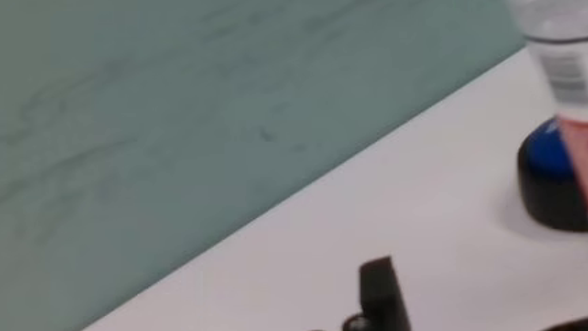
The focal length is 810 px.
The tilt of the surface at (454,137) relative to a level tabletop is 0 deg.
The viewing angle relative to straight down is 67 deg.
